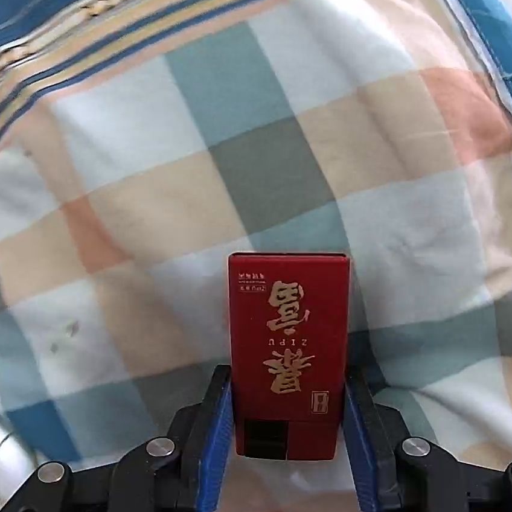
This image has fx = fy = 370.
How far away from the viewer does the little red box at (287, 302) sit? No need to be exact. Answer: 0.10 metres
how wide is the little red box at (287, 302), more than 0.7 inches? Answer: yes
